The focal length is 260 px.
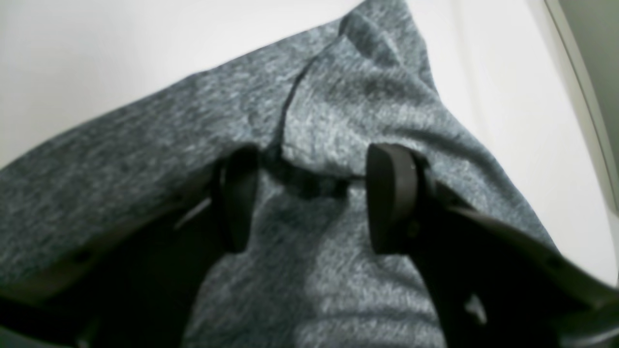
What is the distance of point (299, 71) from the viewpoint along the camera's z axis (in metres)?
0.125

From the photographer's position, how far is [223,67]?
110 millimetres

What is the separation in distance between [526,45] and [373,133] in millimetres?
244

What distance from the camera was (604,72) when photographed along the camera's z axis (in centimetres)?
37.9

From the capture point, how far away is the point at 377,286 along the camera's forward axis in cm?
13.7

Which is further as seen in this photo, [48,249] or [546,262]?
[48,249]

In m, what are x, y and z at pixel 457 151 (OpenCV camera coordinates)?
(0.094, -0.017, 0.172)

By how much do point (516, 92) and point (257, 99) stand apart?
254mm

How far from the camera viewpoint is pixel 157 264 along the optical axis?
63 mm

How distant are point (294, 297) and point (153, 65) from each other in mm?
111

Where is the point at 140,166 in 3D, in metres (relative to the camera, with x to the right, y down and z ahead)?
(-0.062, -0.004, 0.093)

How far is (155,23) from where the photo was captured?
0.100 m

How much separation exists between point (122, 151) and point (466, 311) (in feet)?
0.386

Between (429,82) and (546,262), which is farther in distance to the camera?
(429,82)

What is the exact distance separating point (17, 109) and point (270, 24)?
0.318ft

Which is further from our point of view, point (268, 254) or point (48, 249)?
point (268, 254)

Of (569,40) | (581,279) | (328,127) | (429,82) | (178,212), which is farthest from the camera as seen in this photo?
(569,40)

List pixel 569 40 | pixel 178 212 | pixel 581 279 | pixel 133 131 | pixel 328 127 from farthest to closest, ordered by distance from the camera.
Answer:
pixel 569 40, pixel 328 127, pixel 133 131, pixel 178 212, pixel 581 279

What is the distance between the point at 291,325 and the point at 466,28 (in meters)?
0.245

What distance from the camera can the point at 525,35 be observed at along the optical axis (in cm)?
26.1

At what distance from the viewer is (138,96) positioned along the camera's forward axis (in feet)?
0.311

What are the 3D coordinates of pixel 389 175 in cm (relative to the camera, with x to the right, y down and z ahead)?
(2.5, 0.0, 8.7)

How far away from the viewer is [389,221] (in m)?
0.085
